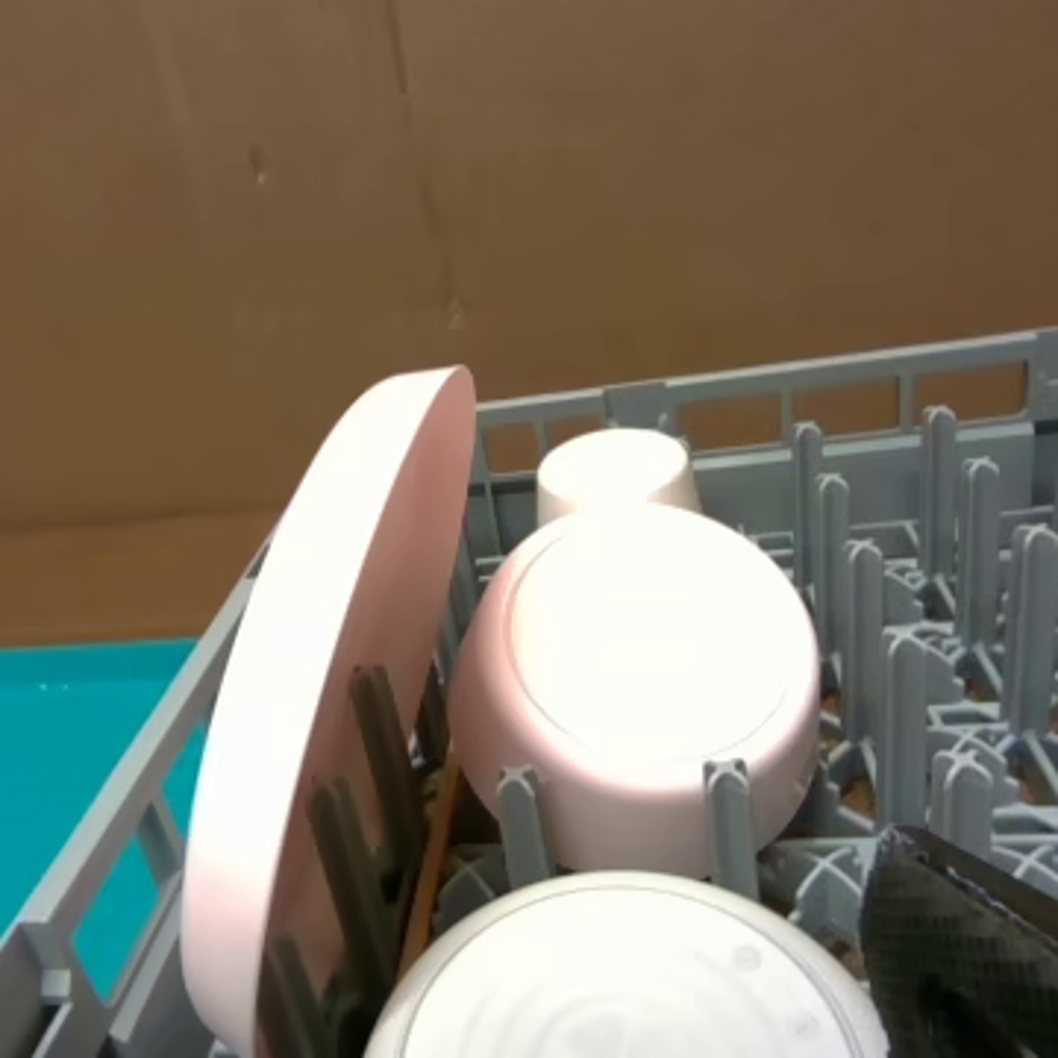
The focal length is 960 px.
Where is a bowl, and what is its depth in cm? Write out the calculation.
Location: (630, 985)
Opposite edges: (412, 965), (839, 965)
Size in pixels = 839 - 412 = 427 px
Real size: about 8.5 cm
Depth = focal length * real size / size in pixels = 960 * 8.5 / 427 = 19.1 cm
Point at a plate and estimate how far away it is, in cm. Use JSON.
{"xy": [310, 706], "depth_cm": 17.9}
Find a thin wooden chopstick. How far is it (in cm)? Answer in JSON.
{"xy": [436, 853], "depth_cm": 31.8}
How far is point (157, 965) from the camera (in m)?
0.256
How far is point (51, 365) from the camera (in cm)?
69.3
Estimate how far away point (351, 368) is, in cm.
63.5
